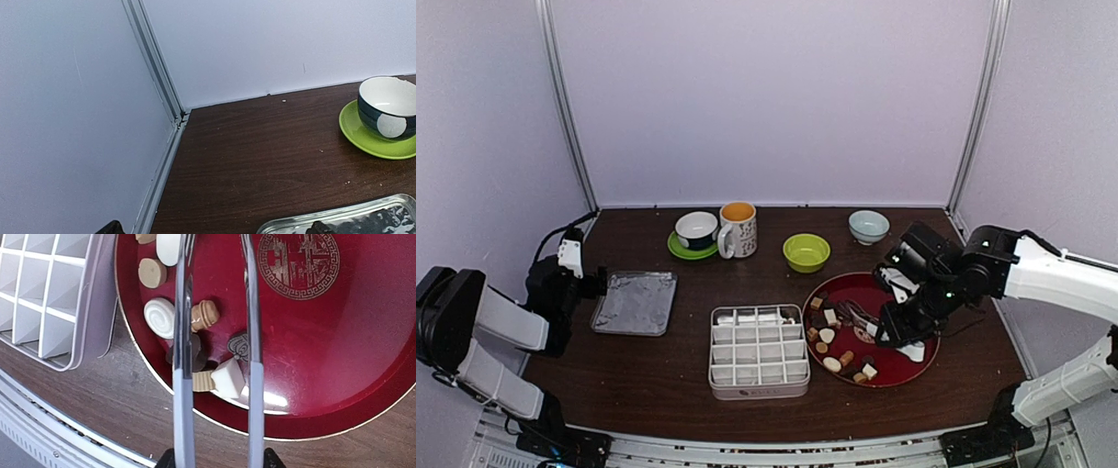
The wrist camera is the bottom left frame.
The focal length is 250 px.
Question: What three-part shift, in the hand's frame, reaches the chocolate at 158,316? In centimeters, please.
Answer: left 4.8, then up 1.7, then forward 12.1

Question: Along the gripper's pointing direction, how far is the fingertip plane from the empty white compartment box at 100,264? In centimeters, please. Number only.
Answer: 11.9

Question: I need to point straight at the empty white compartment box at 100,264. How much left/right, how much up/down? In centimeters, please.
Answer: left 9.4, then up 6.2

